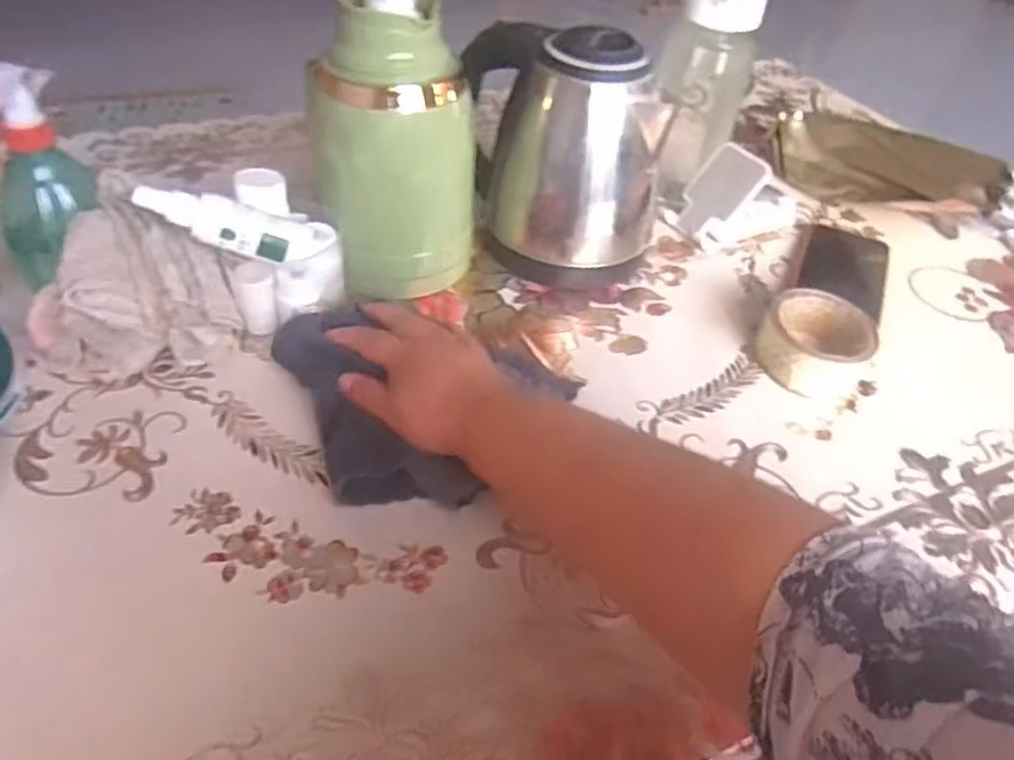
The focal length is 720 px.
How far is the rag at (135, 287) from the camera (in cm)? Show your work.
Opposite edges: (28, 323), (243, 323)
Physical size ≈ 15.5 cm
Size in the image = 243 − 28 = 215 px
Depth = focal length × physical size / size in the image = 720 × 15.5 / 215 = 51.9 cm
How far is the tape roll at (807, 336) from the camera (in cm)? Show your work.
Opposite edges: (760, 320), (870, 366)
Physical size ≈ 9.7 cm
Size in the image = √((870 − 760)² + (366 − 320)²) = 119 px
Depth = focal length × physical size / size in the image = 720 × 9.7 / 119 = 58.7 cm
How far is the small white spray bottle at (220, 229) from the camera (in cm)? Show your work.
Opposite edges: (130, 196), (326, 249)
Physical size ≈ 14.1 cm
Size in the image = √((326 − 130)² + (249 − 196)²) = 203 px
Depth = focal length × physical size / size in the image = 720 × 14.1 / 203 = 50.0 cm
